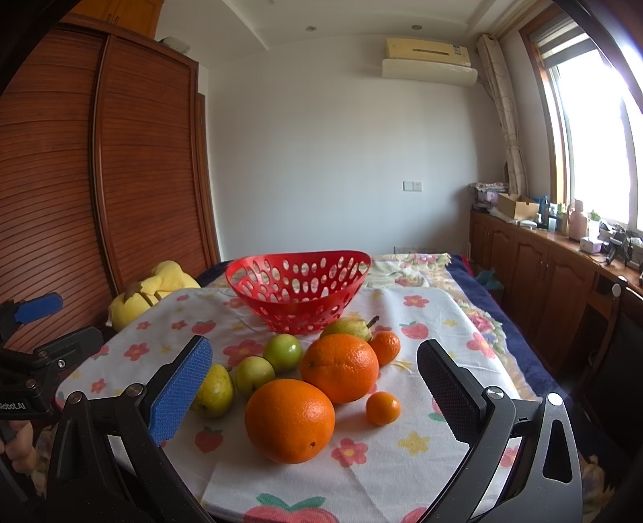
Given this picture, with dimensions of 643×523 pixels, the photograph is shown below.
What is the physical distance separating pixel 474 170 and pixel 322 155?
4.666 ft

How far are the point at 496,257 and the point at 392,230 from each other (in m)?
0.971

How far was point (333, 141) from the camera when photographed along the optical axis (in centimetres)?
197.7

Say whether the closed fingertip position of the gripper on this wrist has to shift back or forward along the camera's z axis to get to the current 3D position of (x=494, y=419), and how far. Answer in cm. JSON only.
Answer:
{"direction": "back", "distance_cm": 8.2}

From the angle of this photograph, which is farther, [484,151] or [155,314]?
[484,151]

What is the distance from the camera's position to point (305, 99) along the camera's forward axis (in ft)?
6.160

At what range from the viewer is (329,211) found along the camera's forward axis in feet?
7.227

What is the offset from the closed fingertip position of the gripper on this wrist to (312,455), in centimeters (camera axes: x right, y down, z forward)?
(-0.3, 12.1, 3.4)

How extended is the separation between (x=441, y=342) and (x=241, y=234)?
2344 millimetres

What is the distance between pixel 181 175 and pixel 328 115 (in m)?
1.410

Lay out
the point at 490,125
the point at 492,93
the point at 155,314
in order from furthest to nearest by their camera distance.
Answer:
the point at 490,125 → the point at 492,93 → the point at 155,314

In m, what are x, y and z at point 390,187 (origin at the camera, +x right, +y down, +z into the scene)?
(0.665, -0.694, 2.033)

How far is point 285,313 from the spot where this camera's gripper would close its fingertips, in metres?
0.207

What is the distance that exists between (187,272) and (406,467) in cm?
133.2

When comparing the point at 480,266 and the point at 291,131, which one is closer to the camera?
the point at 480,266

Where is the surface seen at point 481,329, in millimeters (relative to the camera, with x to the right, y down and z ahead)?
(589, 224, 712)

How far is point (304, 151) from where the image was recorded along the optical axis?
2.052m

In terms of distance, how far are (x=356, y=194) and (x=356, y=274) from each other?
1.807 m

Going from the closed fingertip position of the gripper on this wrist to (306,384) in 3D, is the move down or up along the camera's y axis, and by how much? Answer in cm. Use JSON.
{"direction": "down", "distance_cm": 6.8}

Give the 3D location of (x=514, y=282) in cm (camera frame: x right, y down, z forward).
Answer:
(135.2, 11.1, 127.9)

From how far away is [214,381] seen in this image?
0.228 meters

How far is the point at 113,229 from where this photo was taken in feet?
2.406

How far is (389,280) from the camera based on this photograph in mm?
1231

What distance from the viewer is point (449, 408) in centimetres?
7.0

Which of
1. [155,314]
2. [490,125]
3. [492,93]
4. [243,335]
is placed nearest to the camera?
[243,335]

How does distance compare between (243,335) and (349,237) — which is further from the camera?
(349,237)

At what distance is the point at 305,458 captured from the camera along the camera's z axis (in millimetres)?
157
